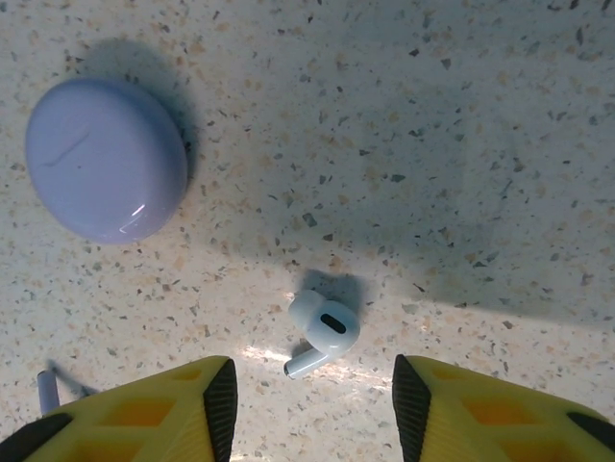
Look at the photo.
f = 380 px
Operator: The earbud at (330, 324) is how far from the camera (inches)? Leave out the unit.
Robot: 4.3
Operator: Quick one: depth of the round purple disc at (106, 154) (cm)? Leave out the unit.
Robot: 10.3
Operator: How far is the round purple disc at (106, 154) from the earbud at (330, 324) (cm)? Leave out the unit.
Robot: 7.9
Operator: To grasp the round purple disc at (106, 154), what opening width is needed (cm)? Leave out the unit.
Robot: 4.8
